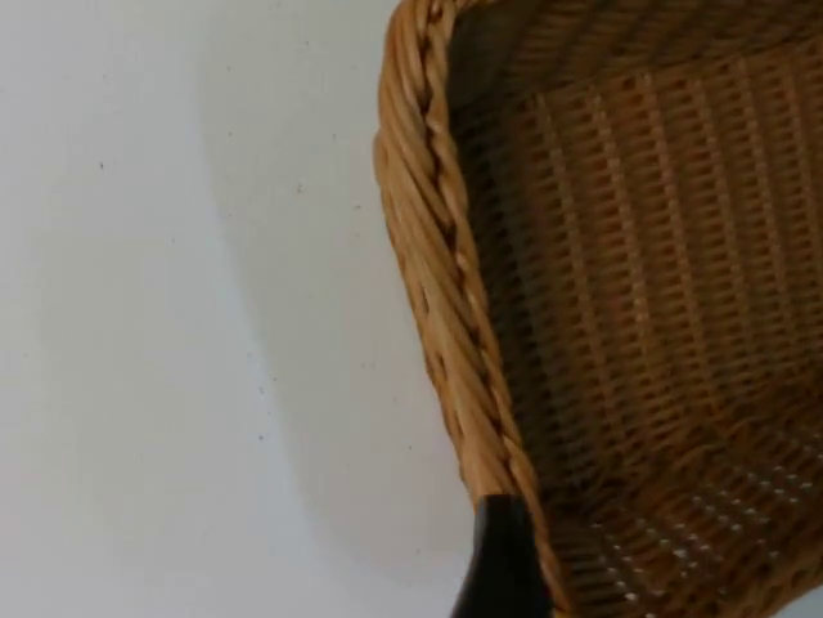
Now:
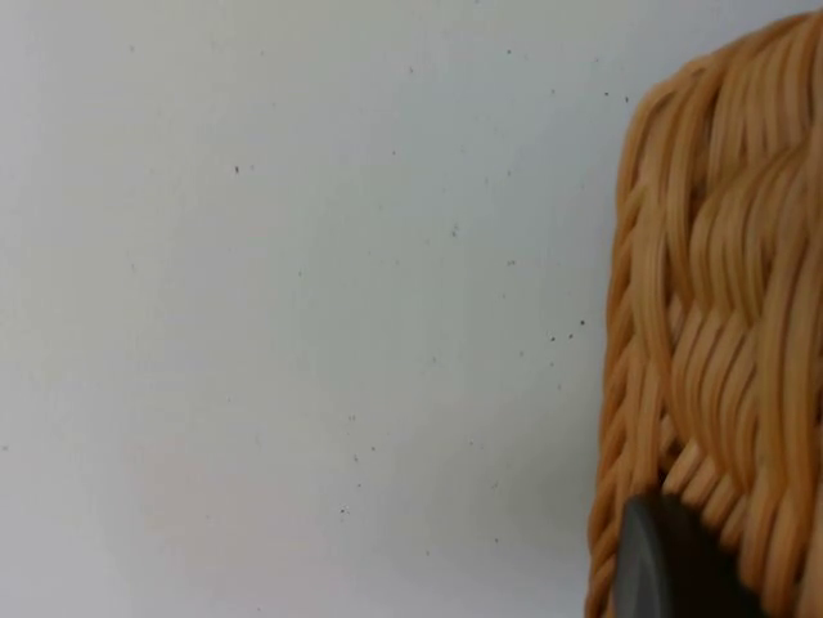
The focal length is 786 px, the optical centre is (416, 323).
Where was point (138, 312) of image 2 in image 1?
[63, 298]
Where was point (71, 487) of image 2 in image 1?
[36, 446]
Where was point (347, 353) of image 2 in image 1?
[246, 308]
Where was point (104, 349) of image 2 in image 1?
[42, 331]
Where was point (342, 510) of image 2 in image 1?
[271, 440]
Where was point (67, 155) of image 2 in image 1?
out of view
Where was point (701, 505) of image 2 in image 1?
moved
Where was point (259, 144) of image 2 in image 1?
[134, 152]
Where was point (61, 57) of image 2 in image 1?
out of view
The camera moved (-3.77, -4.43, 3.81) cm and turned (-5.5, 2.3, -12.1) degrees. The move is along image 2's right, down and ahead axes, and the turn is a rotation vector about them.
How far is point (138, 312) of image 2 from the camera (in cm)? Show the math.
In image 1: (63, 298)
Lens distortion: small
Without the rotation = (63, 298) rotated by (5.5, -2.3, 12.1) degrees = (42, 142)
Parallax in y = 142 − 312 = -170 px
Pixels from centre = 142 − 323 = -181 px
Depth = (focal length × move down − pixels from centre × move ahead) / parallax = (786 × (-4.43) − (-181) × 3.81) / (-170) = (-3481.98 − (-689.61)) / (-170) = -2792.37 / (-170) = 16.4 cm
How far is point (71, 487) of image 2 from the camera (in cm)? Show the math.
In image 1: (36, 446)
Lens distortion: small
Without the rotation = (36, 446) rotated by (5.5, -2.3, 12.1) degrees = (-11, 285)
Parallax in y = 285 − 487 = -202 px
Pixels from centre = 285 − 323 = -38 px
Depth = (focal length × move down − pixels from centre × move ahead) / parallax = (786 × (-4.43) − (-38) × 3.81) / (-202) = (-3481.98 − (-144.78)) / (-202) = -3337.2 / (-202) = 16.5 cm
